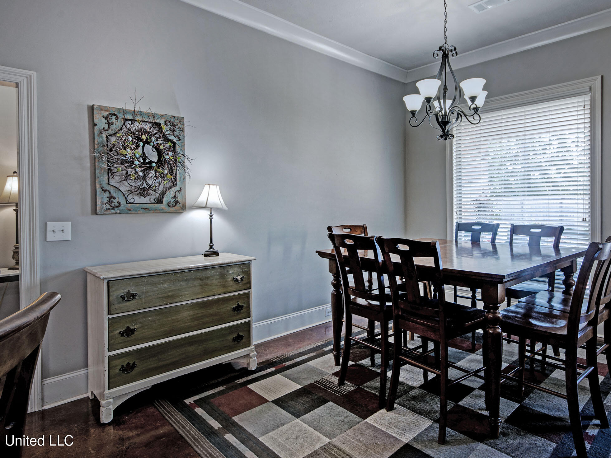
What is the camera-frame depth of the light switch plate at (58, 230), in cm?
229.4
